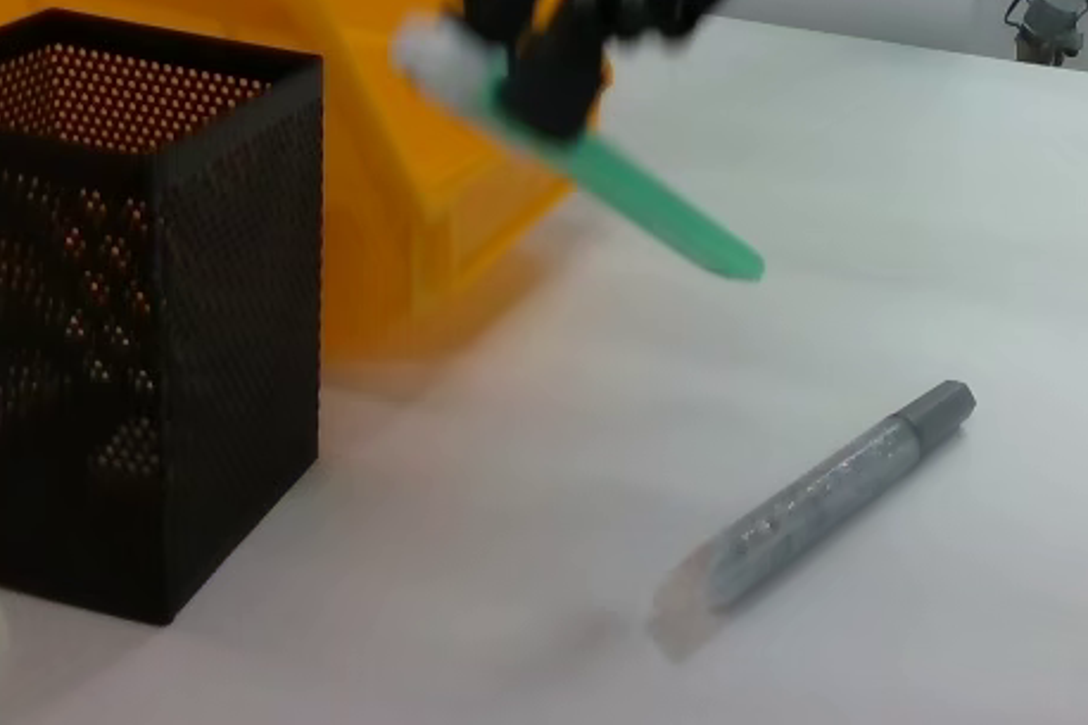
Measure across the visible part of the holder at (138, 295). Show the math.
Real size ≈ 13.5 cm
Opposite edges: (146, 27), (146, 621)
Size in pixels = 621 - 27 = 594 px
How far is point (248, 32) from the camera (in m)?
0.378
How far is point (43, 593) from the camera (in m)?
0.315
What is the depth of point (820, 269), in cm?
51.1
